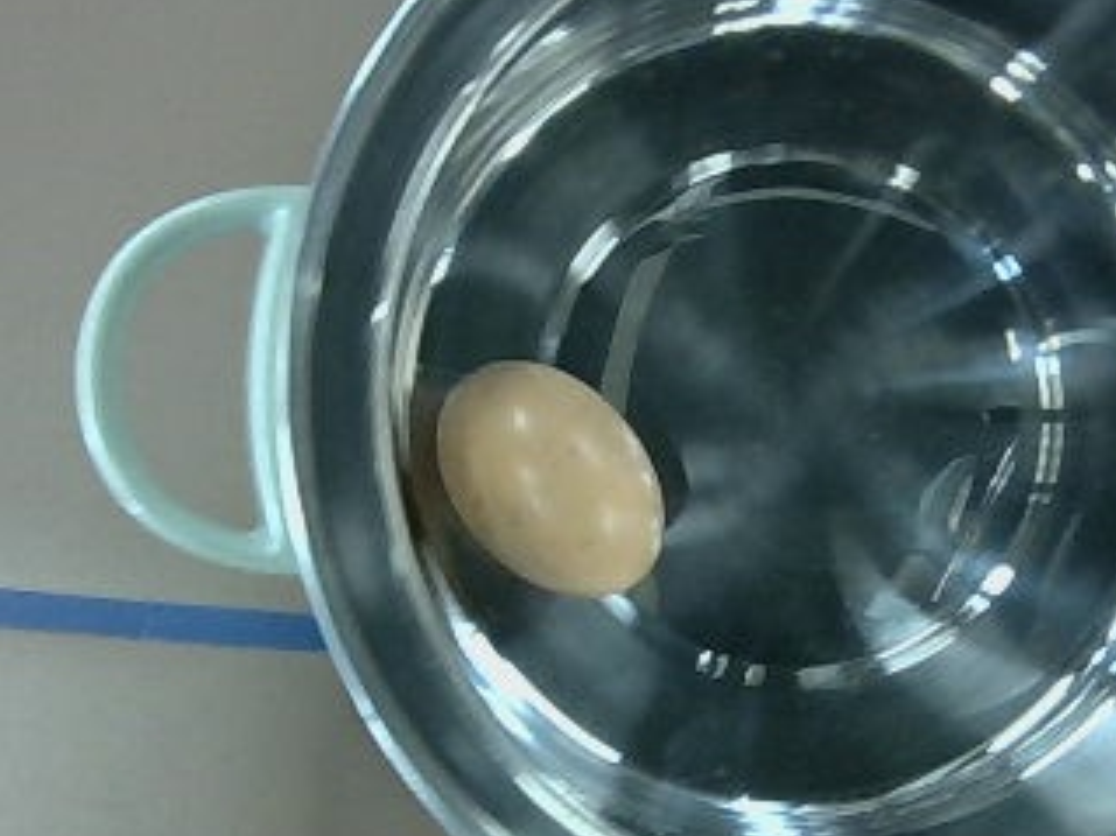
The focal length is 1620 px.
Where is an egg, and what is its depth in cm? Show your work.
Pixel: (547, 473)
Endpoints: (457, 385), (645, 573)
Span in the image = sqrt((645 - 457)^2 + (573 - 385)^2) = 266 px
Physical span: about 5.8 cm
Distance = focal length * physical span / span in the image = 1620 * 5.8 / 266 = 35.3 cm
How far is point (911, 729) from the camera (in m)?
0.400
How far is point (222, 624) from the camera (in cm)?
41.3
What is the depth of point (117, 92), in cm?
40.7
